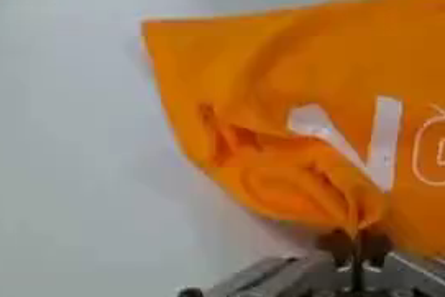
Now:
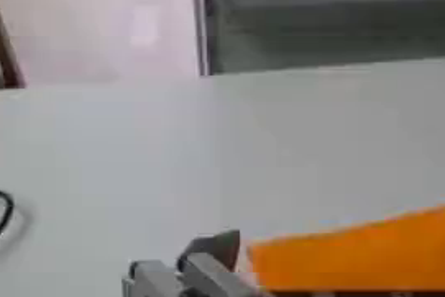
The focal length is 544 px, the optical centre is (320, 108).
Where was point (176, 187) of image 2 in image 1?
[123, 84]
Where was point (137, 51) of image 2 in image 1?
out of view
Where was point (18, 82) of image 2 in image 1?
hidden
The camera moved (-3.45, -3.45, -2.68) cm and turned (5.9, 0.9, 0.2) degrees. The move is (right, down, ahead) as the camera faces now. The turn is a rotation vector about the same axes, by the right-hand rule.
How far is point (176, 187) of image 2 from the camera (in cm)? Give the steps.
Match in image 1: (123, 84)
Lens distortion: small
With the camera's turn undone = (123, 84) rotated by (-5.9, -0.9, -0.2) degrees = (113, 141)
Disparity in x = 113 - 176 = -63 px
Pixels from centre = 113 - 320 = -207 px
Depth = (focal length * move right - pixels from centre * move ahead) / disparity = (544 * (-3.45) - (-207) * (-2.68)) / (-63) = (-1876.8 - 554.76) / (-63) = -2431.56 / (-63) = 38.6 cm
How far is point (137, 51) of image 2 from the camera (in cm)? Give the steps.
Match in image 1: out of view, so can't triangulate
Depth by eye: about 165.8 cm
